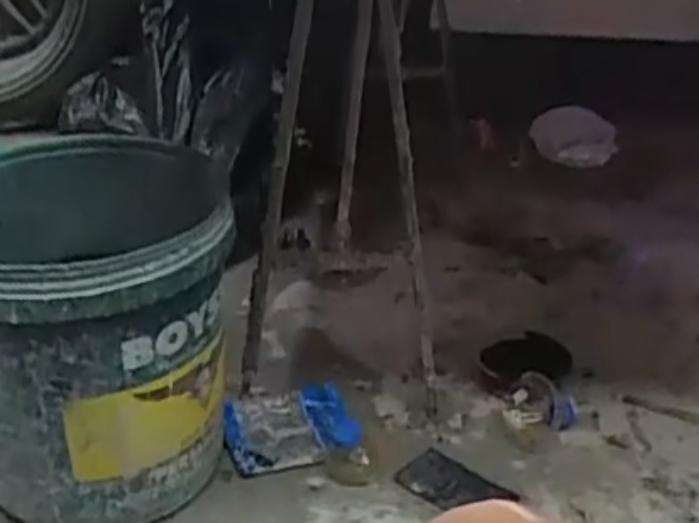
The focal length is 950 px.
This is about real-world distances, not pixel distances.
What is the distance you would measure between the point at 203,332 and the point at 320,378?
0.290m

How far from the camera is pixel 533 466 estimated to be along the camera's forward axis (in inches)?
41.65

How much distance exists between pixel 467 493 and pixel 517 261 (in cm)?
52.0

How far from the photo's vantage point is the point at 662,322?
1369mm

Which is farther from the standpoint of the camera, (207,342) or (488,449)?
(488,449)

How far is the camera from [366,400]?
1.166 m

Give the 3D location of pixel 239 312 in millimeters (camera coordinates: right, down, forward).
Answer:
(-154, 71, 1330)

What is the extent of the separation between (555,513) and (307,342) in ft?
1.376

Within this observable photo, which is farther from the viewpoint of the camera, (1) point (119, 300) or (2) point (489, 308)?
(2) point (489, 308)

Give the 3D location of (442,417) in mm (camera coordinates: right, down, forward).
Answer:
(109, 183, 1127)

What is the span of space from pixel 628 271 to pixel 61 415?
34.48 inches

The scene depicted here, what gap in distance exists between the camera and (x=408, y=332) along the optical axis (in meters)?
1.302

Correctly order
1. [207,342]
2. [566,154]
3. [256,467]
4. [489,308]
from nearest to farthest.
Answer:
1. [207,342]
2. [256,467]
3. [489,308]
4. [566,154]

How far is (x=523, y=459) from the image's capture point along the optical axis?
1.067 metres

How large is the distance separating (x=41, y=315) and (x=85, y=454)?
15.8cm

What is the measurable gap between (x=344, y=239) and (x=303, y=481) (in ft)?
0.881

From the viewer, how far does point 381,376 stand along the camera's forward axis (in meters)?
1.211

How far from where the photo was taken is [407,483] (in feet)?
3.380

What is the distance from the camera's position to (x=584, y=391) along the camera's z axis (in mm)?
1145

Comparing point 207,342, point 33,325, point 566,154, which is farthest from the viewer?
point 566,154

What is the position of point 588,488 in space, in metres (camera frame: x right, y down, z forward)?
(0.254, 0.242, 1.027)

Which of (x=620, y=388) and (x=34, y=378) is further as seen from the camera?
(x=620, y=388)

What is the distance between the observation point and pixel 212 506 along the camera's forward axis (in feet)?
3.232
